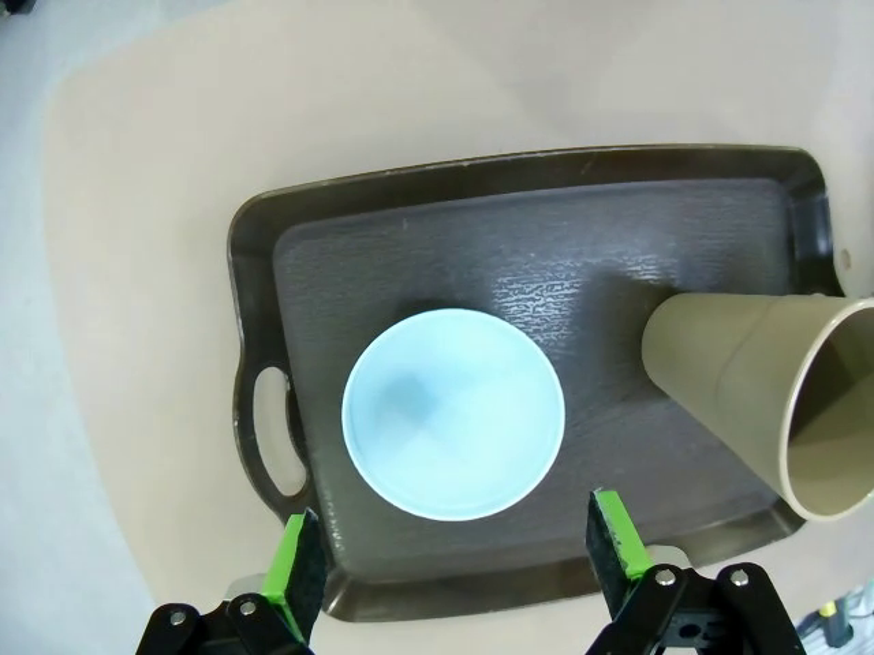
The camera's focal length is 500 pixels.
Operator: The cup at (753, 397) and the bowl at (454, 414): distance?
Robot: Approx. 16.7 centimeters
Operator: gripper aperture needed for the bowl?
Robot: Approx. 11.4 centimeters
Operator: Which one is closer to the lens, the cup or the bowl, in this image?
Robot: The cup
